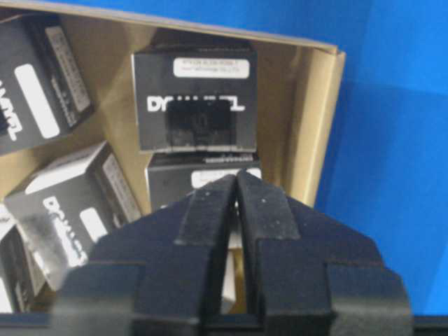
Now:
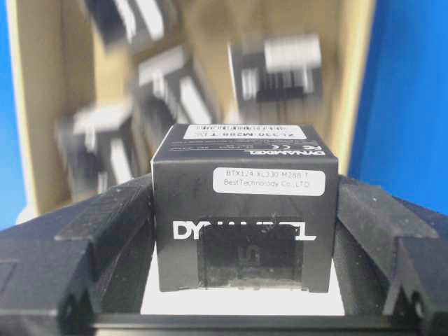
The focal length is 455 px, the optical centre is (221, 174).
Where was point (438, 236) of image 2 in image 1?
on the gripper
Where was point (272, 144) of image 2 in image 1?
moved
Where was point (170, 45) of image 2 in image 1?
[81, 145]
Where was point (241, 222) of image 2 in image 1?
moved
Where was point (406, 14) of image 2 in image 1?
[372, 135]
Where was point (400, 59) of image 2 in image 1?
[361, 184]
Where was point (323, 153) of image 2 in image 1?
moved
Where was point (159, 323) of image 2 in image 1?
on the gripper
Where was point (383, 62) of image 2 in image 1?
[341, 186]
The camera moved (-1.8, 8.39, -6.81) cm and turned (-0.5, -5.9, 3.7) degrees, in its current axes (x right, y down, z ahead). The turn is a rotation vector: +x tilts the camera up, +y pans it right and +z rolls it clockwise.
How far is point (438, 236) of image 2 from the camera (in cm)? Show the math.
Same point in image 1: it moves with the camera, so can't triangulate
Depth: about 9.2 cm
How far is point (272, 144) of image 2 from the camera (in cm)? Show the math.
Same point in image 1: it moved, so can't triangulate
Depth: about 14.2 cm
